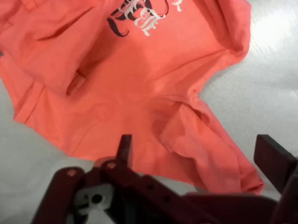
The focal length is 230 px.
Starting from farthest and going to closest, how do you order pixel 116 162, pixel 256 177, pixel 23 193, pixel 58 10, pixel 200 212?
pixel 23 193, pixel 256 177, pixel 58 10, pixel 116 162, pixel 200 212

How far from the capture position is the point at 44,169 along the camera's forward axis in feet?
1.063

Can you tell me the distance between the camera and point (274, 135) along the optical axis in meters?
0.291

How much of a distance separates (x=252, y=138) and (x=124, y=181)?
0.242m

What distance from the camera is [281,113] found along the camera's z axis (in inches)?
11.09

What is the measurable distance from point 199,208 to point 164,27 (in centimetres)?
21.8

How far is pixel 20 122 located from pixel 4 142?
4.8 centimetres

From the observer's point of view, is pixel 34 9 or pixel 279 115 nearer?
pixel 34 9

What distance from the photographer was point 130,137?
0.150 meters

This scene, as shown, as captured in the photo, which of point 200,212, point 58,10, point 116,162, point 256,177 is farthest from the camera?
point 256,177

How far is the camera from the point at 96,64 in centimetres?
26.7

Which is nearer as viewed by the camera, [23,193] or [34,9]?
[34,9]

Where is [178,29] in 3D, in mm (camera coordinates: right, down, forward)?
(33, -93, 257)

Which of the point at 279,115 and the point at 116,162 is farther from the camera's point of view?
the point at 279,115

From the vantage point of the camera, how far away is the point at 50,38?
255mm

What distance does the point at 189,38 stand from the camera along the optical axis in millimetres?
258

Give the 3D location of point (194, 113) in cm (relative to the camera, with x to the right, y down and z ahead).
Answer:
(5.2, 0.1, 25.8)

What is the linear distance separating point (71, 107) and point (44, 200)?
206 millimetres

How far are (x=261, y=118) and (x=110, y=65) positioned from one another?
0.197 meters

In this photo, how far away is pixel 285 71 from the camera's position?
0.267 m

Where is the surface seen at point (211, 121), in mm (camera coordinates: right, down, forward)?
(71, 11, 261)

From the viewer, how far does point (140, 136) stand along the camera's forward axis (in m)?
0.291

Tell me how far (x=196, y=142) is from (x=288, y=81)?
0.132m
